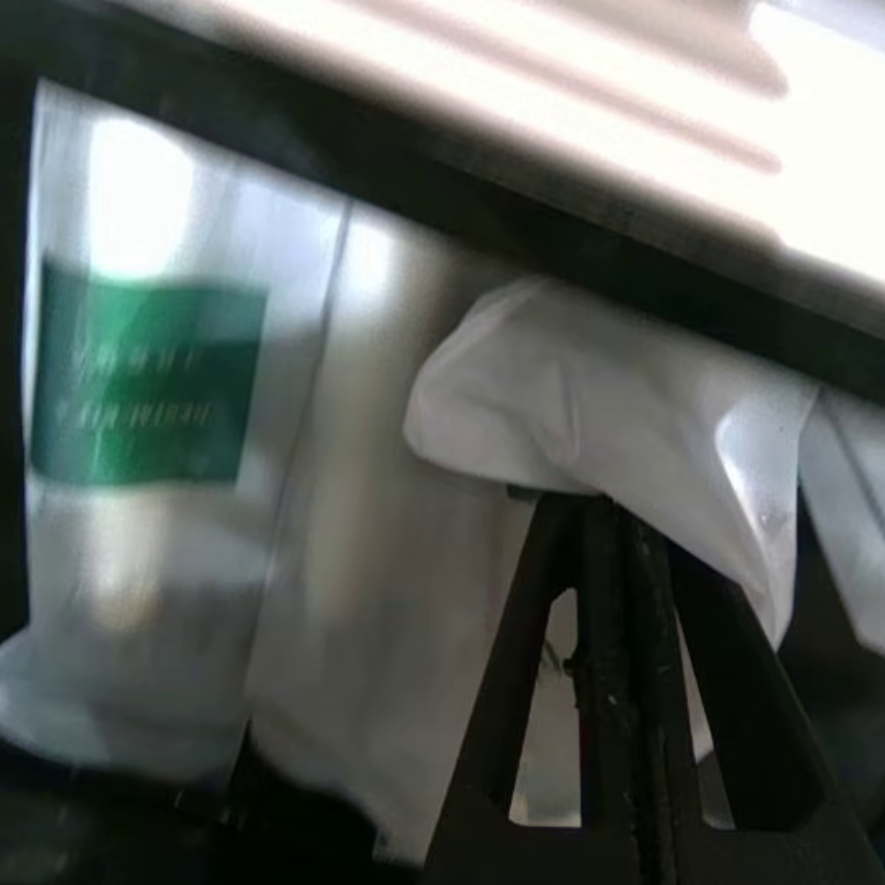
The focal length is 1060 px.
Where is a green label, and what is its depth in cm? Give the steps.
Pixel: (149, 345)
Endpoints: (36, 371), (251, 394)
Size in pixels = √((251 - 36)² + (394 - 371)²) = 216 px
Actual size ≈ 2.5 cm
Distance = focal length · actual size / size in pixels = 1060 · 2.5 / 216 = 12.3 cm
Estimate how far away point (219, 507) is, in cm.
14.2
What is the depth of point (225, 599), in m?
0.150
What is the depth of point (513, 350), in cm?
11.4
